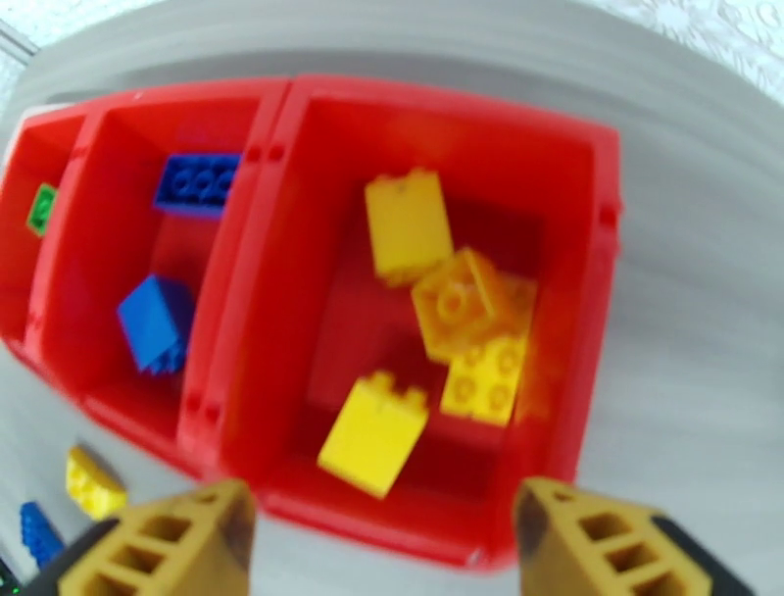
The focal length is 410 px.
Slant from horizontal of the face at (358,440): 1°
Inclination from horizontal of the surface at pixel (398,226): 1°
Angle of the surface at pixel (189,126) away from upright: 2°
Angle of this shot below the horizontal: 79°
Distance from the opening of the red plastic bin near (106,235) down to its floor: 7.7 cm
